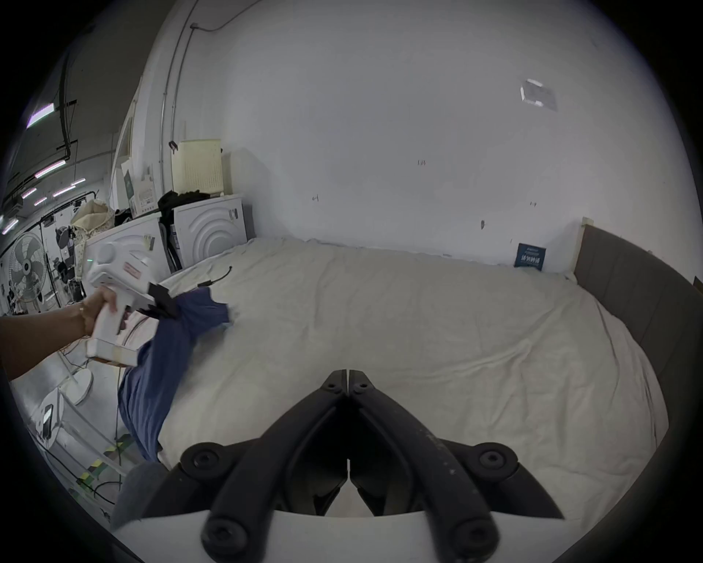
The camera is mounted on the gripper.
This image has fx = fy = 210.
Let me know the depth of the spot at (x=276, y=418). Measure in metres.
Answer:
0.268 metres.
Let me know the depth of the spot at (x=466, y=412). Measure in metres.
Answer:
0.262 metres.
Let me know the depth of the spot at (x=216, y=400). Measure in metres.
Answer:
0.280 metres.
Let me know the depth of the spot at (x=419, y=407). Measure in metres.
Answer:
0.287 metres.
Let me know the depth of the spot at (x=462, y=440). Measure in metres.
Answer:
0.220 metres.
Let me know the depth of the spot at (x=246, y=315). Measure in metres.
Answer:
0.515 metres.
